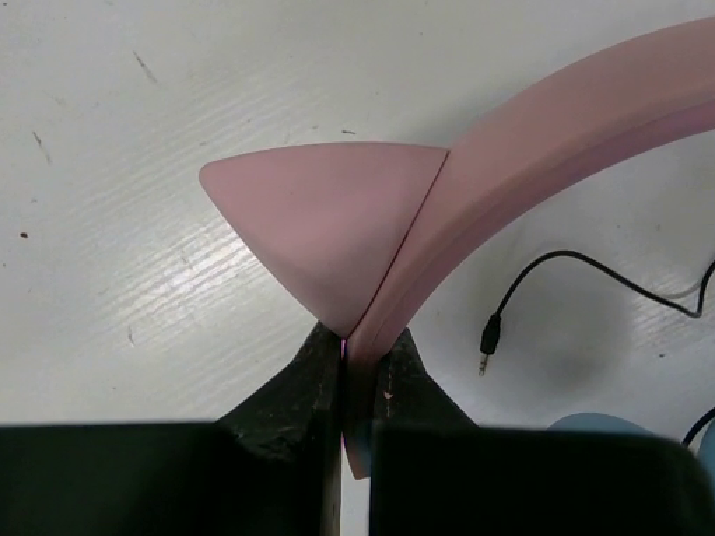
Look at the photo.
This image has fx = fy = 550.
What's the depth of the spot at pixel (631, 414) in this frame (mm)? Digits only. 280
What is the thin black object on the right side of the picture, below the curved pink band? It is a black audio cable with a metal plug on its end.
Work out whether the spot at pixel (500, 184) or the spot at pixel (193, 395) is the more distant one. spot at pixel (193, 395)
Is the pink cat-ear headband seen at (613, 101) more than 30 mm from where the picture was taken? Yes.
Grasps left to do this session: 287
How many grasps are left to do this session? There are 287 grasps left to do this session.
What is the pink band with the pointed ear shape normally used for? It is normally worn over the top of the head.
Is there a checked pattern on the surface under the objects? No, the surface is plain white with some scuffs and specks.
